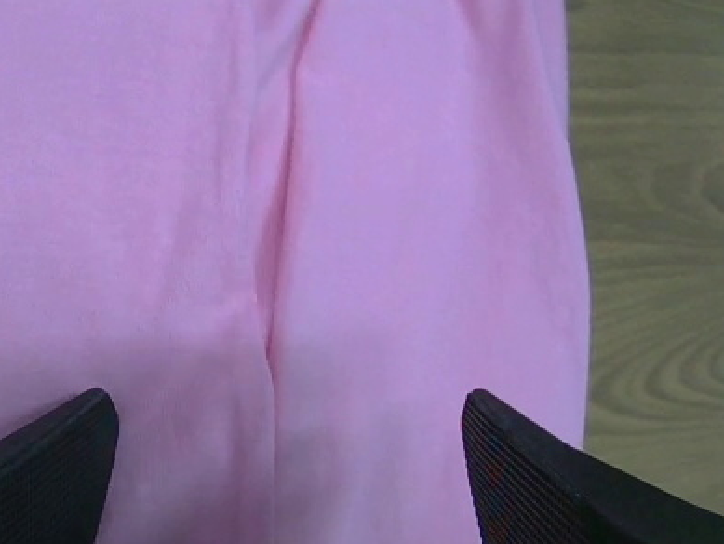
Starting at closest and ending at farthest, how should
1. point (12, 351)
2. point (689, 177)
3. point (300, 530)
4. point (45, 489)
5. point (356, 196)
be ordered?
1. point (45, 489)
2. point (12, 351)
3. point (300, 530)
4. point (356, 196)
5. point (689, 177)

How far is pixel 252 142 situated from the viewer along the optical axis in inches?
6.93

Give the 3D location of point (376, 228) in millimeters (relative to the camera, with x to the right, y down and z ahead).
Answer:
(4, -11, 190)

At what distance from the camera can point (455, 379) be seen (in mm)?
197

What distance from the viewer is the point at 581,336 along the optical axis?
23.1cm

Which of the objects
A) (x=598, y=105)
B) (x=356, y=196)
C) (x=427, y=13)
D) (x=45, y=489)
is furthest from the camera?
(x=598, y=105)

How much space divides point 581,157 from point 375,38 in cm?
9.2

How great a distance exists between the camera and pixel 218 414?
15.5 centimetres

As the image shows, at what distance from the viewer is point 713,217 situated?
11.74 inches

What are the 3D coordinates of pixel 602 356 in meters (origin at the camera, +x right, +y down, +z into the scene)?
(0.080, 0.028, 0.246)

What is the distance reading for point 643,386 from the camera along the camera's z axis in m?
0.257

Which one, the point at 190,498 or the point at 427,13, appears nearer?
the point at 190,498

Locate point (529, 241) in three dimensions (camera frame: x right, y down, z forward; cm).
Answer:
(4.9, -0.9, 22.1)

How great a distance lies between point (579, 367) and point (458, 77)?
3.75 inches

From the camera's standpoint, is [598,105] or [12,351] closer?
[12,351]

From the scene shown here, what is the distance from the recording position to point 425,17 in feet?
0.692

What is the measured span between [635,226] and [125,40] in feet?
0.615

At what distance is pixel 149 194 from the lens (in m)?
0.155

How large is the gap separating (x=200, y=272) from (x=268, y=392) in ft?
0.101

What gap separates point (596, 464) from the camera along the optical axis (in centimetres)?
10.4

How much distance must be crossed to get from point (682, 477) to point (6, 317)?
0.234m

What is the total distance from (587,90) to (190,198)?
160 millimetres

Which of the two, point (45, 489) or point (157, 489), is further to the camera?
point (157, 489)
